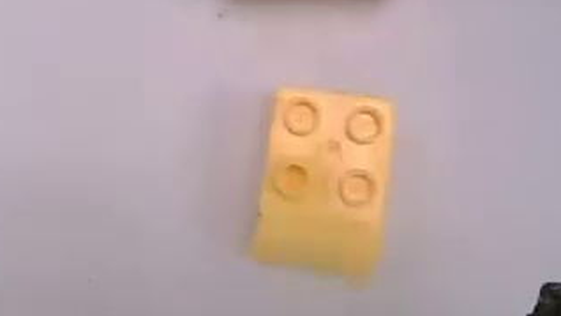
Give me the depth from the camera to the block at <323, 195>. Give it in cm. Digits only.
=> 17.4
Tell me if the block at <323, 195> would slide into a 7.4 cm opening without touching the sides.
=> Yes
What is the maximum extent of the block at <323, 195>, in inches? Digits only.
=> 1.8
